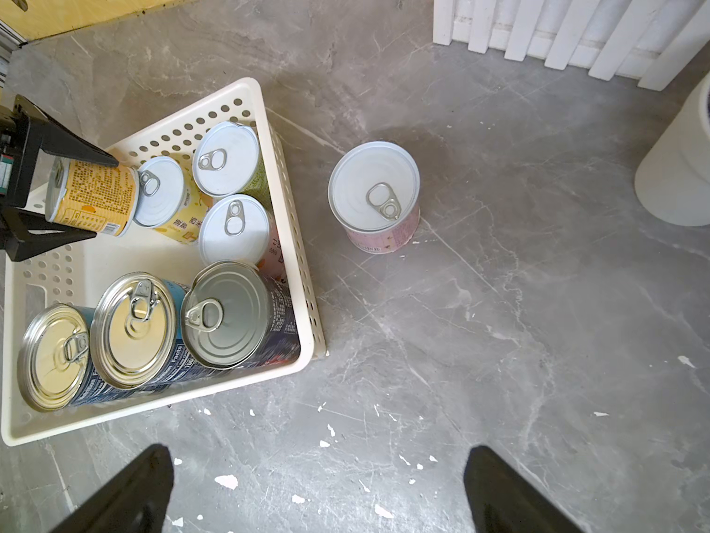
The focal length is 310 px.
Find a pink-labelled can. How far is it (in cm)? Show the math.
Pixel: (373, 183)
Opposite edges: (329, 197), (417, 197)
Apparent span = 417 − 329 = 88 px
Real span ≈ 7.2 cm
Depth = focal length × real span / apparent span = 310 × 7.2 / 88 = 25.4 cm
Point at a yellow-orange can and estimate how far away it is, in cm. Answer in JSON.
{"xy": [93, 193], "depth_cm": 29.7}
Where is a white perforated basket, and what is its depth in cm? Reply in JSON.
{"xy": [74, 271], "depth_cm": 42.3}
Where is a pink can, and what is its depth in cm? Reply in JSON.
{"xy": [239, 232], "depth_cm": 29.4}
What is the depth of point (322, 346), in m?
0.298
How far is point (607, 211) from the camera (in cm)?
25.8
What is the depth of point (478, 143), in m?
0.300
